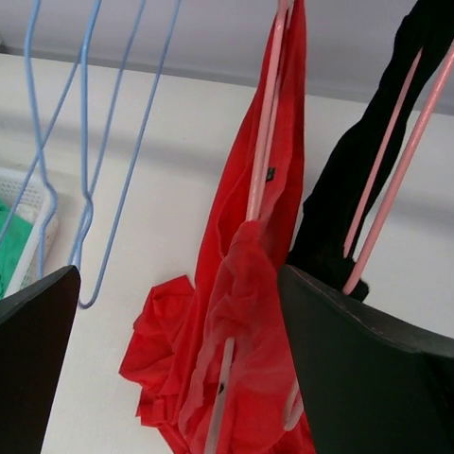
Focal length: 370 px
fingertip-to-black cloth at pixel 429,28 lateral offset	right: 19 cm
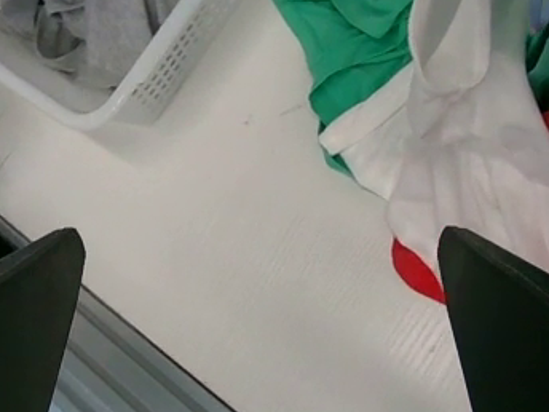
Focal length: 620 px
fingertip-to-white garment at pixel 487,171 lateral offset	right: 14 cm
